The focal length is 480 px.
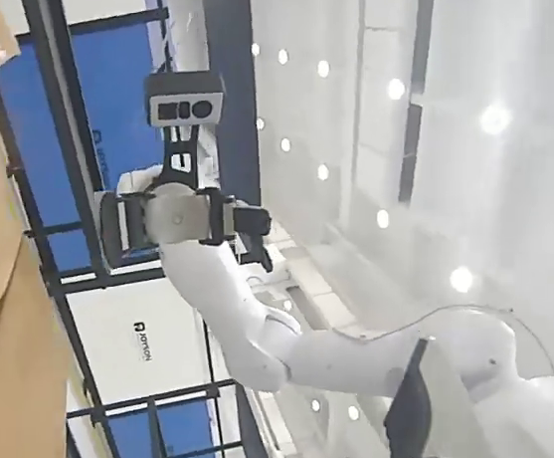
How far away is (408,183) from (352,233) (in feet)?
3.330

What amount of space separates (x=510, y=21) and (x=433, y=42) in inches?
28.59

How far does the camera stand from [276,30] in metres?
6.344

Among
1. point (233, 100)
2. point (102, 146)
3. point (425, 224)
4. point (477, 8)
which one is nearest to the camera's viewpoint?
point (233, 100)

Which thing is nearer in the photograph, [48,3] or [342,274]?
[48,3]

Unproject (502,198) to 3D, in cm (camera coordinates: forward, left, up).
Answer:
(469.9, -196.9, 24.2)

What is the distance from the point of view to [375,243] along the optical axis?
236.30 inches

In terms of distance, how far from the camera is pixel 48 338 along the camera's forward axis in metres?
0.328

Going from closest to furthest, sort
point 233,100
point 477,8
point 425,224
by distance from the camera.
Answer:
point 233,100 → point 477,8 → point 425,224

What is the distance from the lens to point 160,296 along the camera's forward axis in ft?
10.475

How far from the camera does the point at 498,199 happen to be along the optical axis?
15.522ft

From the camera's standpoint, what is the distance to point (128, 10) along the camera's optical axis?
2.710 metres

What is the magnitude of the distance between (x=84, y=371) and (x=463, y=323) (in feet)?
10.430

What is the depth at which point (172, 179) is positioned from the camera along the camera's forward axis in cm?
47.9

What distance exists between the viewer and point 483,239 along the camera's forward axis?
4.912m

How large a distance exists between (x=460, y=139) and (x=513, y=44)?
0.865 m

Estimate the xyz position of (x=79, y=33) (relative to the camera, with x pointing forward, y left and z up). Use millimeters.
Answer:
(2665, 1077, 1076)

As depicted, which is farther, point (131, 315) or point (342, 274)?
point (342, 274)

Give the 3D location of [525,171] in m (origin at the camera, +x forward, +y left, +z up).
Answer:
(4.488, -2.045, 0.449)

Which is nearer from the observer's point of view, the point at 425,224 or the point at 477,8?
the point at 477,8

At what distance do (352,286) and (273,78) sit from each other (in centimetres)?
281.4

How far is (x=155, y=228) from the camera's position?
1.332 ft

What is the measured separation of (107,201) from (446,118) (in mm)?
5047
